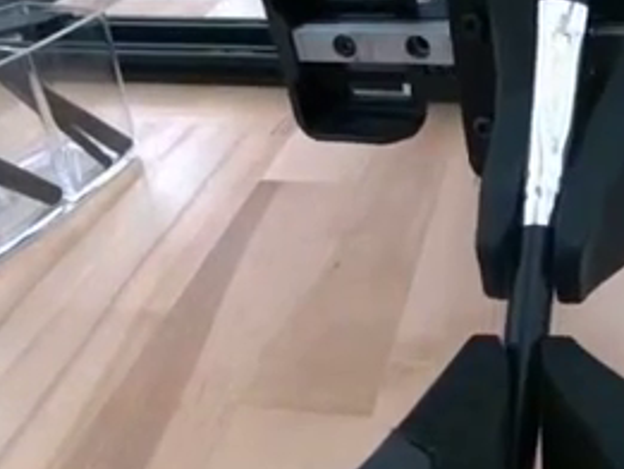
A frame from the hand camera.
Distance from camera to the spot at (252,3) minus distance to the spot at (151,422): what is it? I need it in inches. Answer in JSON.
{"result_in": 14.3}
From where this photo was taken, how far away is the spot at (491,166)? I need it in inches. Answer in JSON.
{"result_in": 4.9}
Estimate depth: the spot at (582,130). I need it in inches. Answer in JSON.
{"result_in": 4.9}
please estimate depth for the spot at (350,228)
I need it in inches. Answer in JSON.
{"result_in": 14.1}
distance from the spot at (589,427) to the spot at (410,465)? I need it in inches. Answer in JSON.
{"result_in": 0.8}
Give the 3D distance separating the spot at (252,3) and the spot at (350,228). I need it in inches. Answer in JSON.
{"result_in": 13.3}
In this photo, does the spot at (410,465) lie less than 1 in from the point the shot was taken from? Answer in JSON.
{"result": false}
